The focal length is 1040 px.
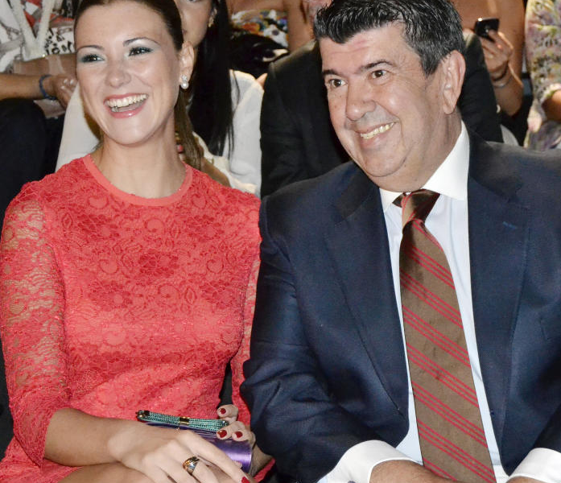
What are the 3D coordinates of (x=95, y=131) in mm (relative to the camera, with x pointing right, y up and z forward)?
(-535, 317, 3042)

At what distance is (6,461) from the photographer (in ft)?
7.00

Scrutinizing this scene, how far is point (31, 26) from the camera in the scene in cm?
358

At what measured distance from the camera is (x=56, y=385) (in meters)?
1.98

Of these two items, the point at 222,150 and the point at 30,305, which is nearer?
the point at 30,305

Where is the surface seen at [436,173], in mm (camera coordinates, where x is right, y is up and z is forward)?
(310, 135, 2064)

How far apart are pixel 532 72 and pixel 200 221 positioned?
5.81 ft

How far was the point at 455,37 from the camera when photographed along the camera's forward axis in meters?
2.09

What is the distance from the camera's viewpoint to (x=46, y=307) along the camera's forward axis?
205 centimetres

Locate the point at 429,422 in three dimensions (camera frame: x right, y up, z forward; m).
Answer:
(0.28, -0.33, 1.91)

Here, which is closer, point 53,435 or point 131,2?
point 53,435

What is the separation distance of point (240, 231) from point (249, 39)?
1.59 metres

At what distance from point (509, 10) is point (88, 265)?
2145 mm

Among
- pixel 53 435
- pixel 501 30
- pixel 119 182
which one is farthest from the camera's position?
pixel 501 30

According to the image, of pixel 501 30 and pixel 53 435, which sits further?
pixel 501 30

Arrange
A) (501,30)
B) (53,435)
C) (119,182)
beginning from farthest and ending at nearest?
(501,30) → (119,182) → (53,435)

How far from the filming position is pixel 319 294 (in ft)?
6.61

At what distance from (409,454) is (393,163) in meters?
0.56

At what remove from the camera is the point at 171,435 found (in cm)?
178

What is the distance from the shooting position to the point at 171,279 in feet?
7.21

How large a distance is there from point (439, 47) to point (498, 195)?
32 centimetres

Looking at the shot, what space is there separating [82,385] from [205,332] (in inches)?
10.8

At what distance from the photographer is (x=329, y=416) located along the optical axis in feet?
6.36
